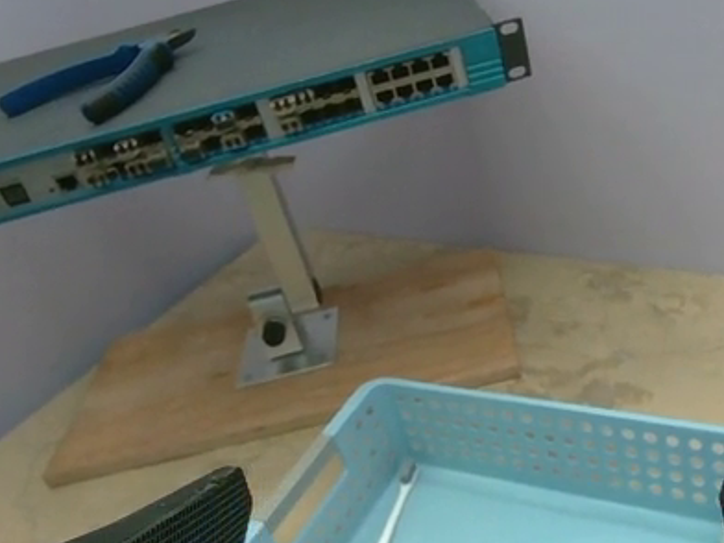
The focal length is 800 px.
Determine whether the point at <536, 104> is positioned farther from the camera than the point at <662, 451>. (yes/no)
yes
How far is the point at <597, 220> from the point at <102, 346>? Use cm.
58.7 cm
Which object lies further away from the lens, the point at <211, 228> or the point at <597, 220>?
the point at <211, 228>
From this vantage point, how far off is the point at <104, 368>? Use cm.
91.1 cm
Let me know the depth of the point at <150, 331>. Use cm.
95.2 cm
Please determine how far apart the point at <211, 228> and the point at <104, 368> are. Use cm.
25.2 cm
